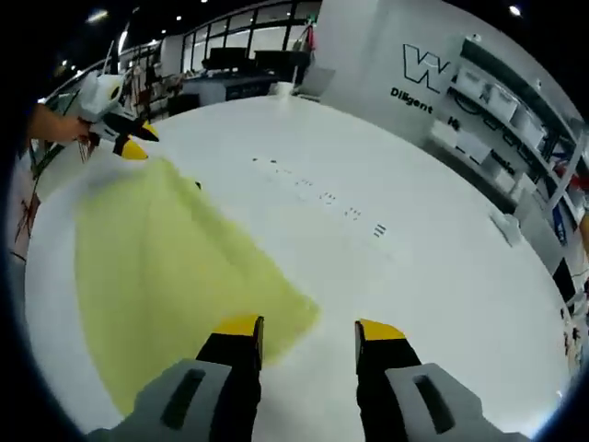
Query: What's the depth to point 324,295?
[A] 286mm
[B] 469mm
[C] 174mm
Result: C
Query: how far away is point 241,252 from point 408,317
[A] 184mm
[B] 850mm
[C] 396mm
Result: A
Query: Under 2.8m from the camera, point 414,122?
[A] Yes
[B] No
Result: A
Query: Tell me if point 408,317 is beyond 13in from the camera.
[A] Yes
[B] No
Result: B
